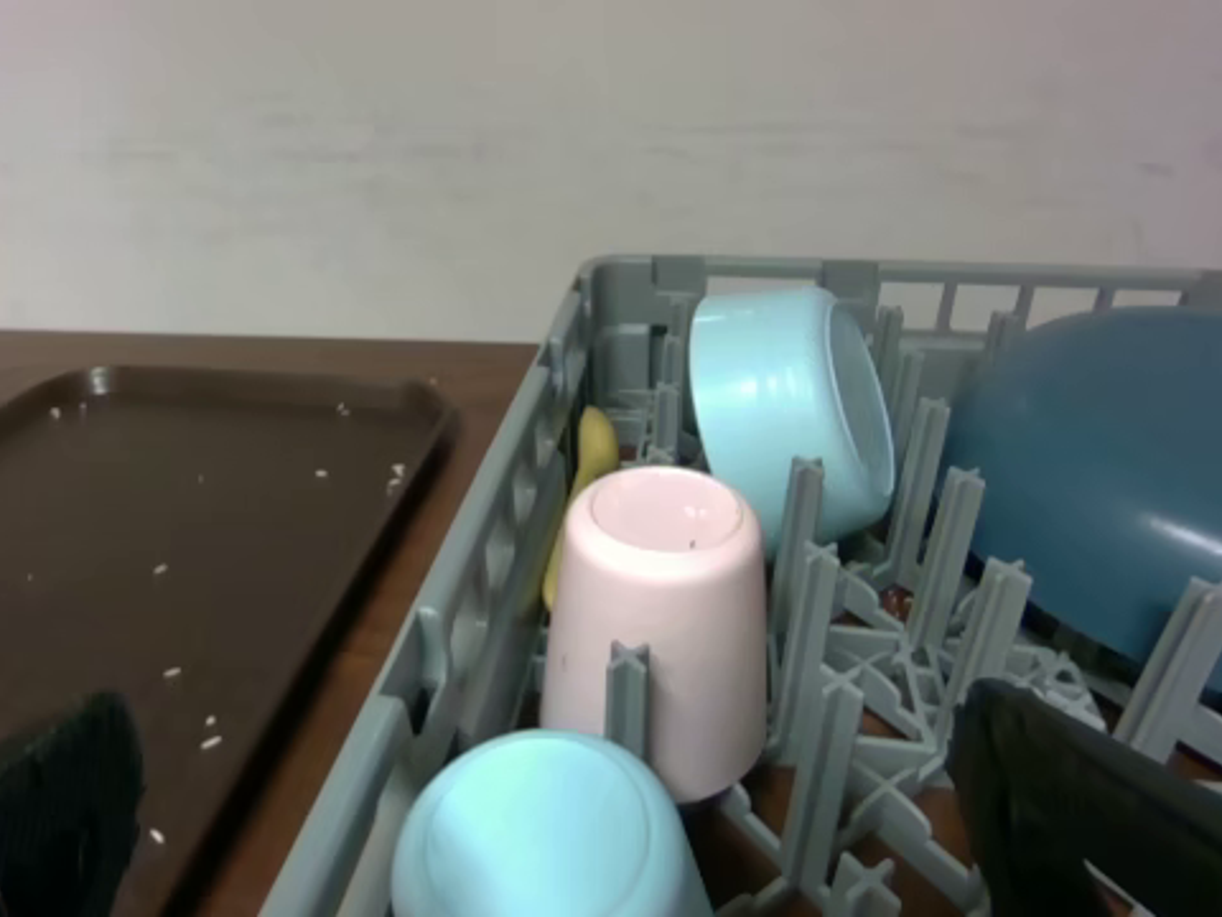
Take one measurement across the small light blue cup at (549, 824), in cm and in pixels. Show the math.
Physical size ≈ 5.3 cm
Endpoints: (406, 824), (681, 824)
Size in pixels = 681 − 406 = 275 px
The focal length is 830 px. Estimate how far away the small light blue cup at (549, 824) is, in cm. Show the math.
Depth = focal length × physical size ÷ size in pixels = 830 × 5.3 ÷ 275 = 16.0 cm
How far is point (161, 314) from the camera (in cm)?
67.2
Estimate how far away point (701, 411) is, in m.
0.32
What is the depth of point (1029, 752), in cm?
7.8
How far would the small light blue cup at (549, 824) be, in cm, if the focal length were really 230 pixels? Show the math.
Depth = focal length × physical size ÷ size in pixels = 230 × 5.3 ÷ 275 = 4.4 cm
